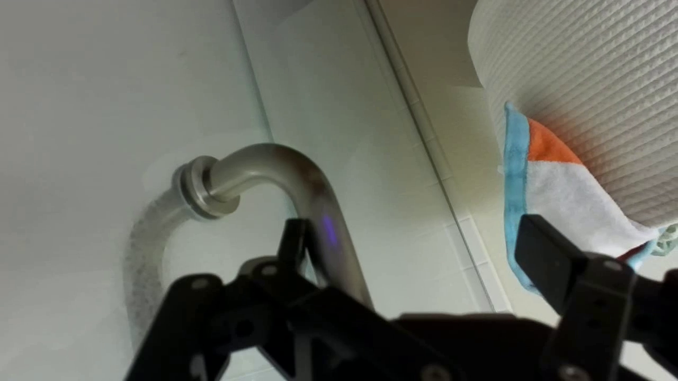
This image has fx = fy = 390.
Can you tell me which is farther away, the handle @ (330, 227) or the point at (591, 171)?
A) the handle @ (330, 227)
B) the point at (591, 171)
B)
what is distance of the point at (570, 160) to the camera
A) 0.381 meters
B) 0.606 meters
A)
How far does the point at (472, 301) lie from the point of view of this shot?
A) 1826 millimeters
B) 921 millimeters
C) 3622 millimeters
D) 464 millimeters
B)
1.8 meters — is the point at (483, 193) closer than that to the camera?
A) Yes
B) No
A)
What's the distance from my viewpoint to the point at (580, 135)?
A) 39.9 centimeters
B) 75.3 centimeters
A)
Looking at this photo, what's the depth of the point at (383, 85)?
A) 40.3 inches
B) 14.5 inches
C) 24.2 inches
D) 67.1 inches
A)
